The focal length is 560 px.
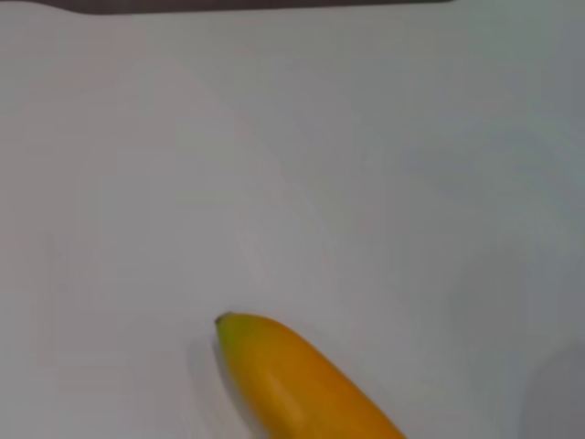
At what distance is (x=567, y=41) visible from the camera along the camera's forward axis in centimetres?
45.9

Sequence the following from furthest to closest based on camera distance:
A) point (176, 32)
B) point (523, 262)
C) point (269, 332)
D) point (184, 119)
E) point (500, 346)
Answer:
point (176, 32)
point (184, 119)
point (523, 262)
point (500, 346)
point (269, 332)

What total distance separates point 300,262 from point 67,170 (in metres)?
0.133

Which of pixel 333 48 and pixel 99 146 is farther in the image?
pixel 333 48

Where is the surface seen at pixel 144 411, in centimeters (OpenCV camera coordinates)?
(-5.5, 7.3, 21.8)

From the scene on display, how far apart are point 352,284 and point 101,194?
136 millimetres

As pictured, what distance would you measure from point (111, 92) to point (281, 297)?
6.88 inches

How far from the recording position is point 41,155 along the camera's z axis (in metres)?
0.300

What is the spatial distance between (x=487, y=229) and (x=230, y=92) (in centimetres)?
17.7

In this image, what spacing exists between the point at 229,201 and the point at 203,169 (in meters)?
0.027

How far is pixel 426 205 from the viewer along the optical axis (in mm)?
312

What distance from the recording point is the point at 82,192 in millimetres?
287

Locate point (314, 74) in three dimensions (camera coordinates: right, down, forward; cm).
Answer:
(2.0, -10.1, 38.2)

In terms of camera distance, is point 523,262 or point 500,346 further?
point 523,262

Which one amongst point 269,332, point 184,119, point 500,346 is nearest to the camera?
point 269,332

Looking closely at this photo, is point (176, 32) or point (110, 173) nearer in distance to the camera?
point (110, 173)

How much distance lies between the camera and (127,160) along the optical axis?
1.005ft

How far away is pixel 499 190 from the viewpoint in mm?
328

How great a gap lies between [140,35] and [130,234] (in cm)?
17.5

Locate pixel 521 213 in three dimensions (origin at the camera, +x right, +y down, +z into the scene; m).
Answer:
(0.133, -0.005, 0.318)

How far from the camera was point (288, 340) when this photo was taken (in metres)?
0.215

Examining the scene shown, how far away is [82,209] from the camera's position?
0.280 meters

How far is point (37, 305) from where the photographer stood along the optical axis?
0.242m
